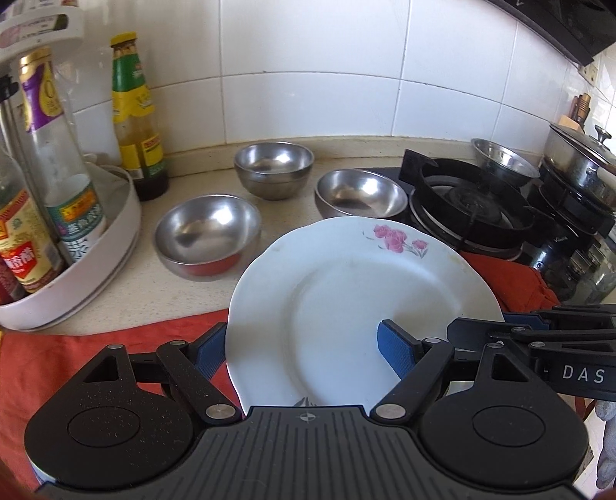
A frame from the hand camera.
Can you tell how far the surface at 248,64 is from the camera? I need it in m.
0.373m
I'd like the distance from the camera to the surface at 153,57. I need it in m.
0.312m
What distance is the surface at 550,197 from the camera at? I need it in m.
0.500m
depth check: the surface at 207,42 vs the surface at 193,395, which is farther
The surface at 207,42
distance from the surface at 153,57 to the surface at 207,42? I need it in m.
0.087m
What is the distance between the camera and the surface at 96,315? I need it in m.
0.247m
camera to the surface at 422,291 distance pls
I need it in m.
0.179m
how far away is the surface at 248,64 from the surface at 193,395
I need it in m.
0.467m
